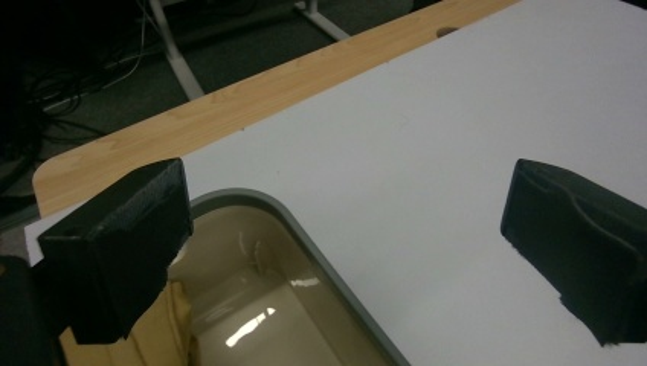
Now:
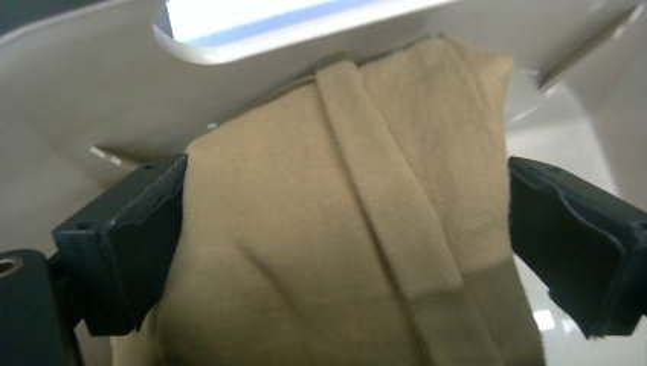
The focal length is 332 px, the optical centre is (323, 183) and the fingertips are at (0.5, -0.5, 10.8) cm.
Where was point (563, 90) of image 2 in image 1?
[272, 271]
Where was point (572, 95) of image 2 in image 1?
[276, 273]
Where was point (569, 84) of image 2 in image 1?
[272, 268]
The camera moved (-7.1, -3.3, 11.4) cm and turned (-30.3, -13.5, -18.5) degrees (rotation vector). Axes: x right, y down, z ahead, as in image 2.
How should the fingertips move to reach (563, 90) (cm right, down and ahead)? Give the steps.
Same point in image 1: (272, 271)
Lens distortion: small
With the camera's turn undone = (272, 271) rotated by (30.3, 13.5, 18.5) degrees = (355, 85)
Parallax in x = 355 − 563 = -208 px
Pixels from centre = 355 − 323 = 32 px
Depth = (focal length × move right − pixels from centre × move ahead) / parallax = (332 × (-7.1) − 32 × 11.4) / (-208) = (-2357.2 − 364.8) / (-208) = -2722 / (-208) = 13.1 cm
Right of the camera = (x − centre x) × depth / focal length = (563 − 323) × 13.1 / 332 = 9.5 cm
Down from the camera = (y − centre y) × depth / focal length = (90 − 183) × 13.1 / 332 = -3.7 cm
From the fingertips = (right, down, depth) − fingertips = (9.5, -3.7, 13.1) − (0.5, -0.5, 10.8) = (9.0, -3.2, 2.3) cm
Between the fingers? no
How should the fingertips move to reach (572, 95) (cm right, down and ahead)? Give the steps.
Same point in image 1: (276, 273)
Lens distortion: small
With the camera's turn undone = (276, 273) rotated by (30.3, 13.5, 18.5) degrees = (358, 89)
Parallax in x = 358 − 572 = -214 px
Pixels from centre = 358 − 323 = 35 px
Depth = (focal length × move right − pixels from centre × move ahead) / parallax = (332 × (-7.1) − 35 × 11.4) / (-214) = (-2357.2 − 399) / (-214) = -2756.2 / (-214) = 12.9 cm
Right of the camera = (x − centre x) × depth / focal length = (572 − 323) × 12.9 / 332 = 9.7 cm
Down from the camera = (y − centre y) × depth / focal length = (95 − 183) × 12.9 / 332 = -3.4 cm
From the fingertips = (right, down, depth) − fingertips = (9.7, -3.4, 12.9) − (0.5, -0.5, 10.8) = (9.2, -2.9, 2.1) cm
Between the fingers? no
